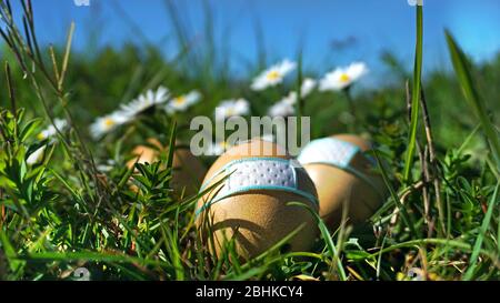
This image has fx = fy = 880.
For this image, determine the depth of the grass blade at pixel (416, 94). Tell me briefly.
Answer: Maybe 30.6 centimeters.
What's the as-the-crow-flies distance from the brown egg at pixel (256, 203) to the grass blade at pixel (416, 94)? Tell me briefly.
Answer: The distance is about 6.9 centimeters.
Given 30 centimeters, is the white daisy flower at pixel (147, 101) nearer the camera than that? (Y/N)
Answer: N
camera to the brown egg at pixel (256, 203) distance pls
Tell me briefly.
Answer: I'd say 31.8 centimeters.
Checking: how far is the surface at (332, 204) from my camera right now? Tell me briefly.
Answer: Estimated at 36.1 centimeters.
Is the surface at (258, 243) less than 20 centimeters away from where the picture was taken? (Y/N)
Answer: N
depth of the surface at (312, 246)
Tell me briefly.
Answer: It's about 33.0 centimeters away.
